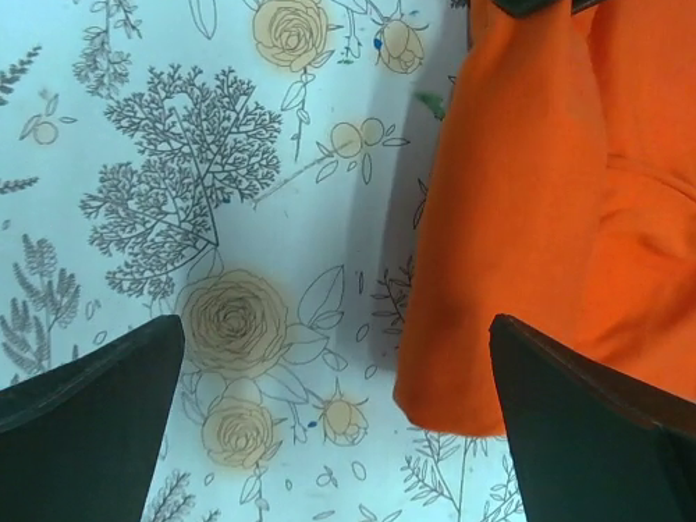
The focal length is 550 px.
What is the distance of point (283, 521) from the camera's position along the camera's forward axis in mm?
209

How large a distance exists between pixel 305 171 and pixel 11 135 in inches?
3.88

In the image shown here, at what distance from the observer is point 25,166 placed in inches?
7.08

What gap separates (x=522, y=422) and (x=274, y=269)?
0.343 feet

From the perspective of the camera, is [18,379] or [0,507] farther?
[18,379]

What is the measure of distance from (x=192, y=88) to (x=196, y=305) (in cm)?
7.6

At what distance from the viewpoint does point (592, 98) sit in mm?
167

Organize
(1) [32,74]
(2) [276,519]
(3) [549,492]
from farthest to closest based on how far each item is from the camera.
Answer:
1. (2) [276,519]
2. (1) [32,74]
3. (3) [549,492]

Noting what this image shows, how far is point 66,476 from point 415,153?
0.507 feet

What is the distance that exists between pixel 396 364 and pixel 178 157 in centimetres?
11.0

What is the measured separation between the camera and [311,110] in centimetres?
19.4

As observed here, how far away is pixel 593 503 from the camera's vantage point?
0.293ft

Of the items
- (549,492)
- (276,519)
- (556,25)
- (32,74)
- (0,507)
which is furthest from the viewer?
(276,519)

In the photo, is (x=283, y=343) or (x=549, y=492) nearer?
(x=549, y=492)

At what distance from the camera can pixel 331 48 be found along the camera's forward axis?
0.19 m

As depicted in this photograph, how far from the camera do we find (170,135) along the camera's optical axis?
18.7 cm

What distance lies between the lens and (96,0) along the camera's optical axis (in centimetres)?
17.8

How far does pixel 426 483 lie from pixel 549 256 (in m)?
0.11

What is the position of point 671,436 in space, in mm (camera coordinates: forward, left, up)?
(71, -42, -23)

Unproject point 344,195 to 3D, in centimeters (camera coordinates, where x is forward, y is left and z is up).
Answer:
(19.9, 0.1, 2.4)

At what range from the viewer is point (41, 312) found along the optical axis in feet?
0.61

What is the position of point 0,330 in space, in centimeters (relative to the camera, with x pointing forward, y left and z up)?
(18.4, 11.9, -2.4)

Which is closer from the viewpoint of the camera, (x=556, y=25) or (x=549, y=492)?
(x=549, y=492)
